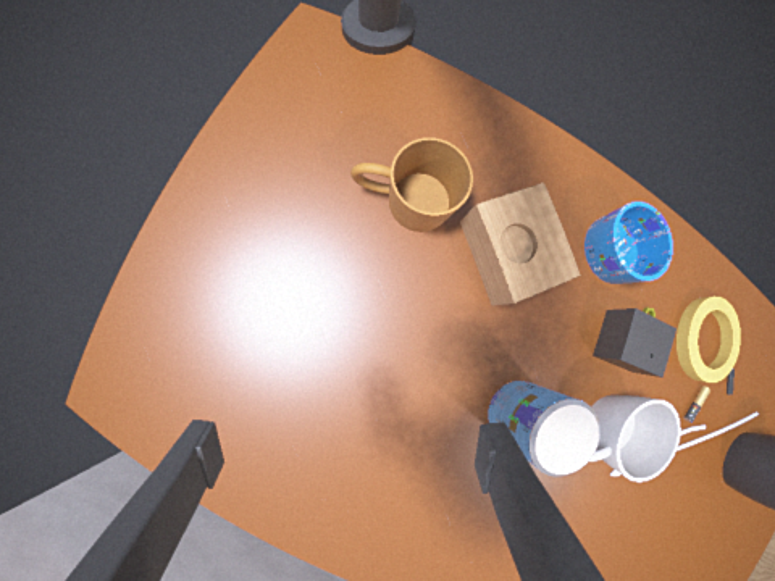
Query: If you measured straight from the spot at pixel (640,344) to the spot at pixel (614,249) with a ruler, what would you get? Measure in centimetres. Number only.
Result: 10.2
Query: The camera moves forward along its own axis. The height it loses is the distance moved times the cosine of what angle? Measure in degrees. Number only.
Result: 5
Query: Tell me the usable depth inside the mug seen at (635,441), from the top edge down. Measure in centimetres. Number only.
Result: 7.5
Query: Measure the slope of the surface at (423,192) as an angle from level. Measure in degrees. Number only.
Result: 0
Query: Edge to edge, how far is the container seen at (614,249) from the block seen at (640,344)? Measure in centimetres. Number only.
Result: 2.9
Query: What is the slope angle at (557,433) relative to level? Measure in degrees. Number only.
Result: 0
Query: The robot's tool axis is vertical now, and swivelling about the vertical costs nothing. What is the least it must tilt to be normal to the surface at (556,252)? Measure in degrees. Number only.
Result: 0
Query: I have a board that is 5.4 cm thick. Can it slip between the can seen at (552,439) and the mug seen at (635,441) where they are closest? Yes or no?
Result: no
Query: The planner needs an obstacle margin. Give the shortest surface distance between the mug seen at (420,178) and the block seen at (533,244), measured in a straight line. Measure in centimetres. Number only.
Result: 1.1
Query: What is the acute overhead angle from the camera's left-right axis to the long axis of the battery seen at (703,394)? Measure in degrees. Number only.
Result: 50
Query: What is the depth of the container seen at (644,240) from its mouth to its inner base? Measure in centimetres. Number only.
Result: 6.0
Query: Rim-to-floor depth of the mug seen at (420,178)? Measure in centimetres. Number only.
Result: 7.9
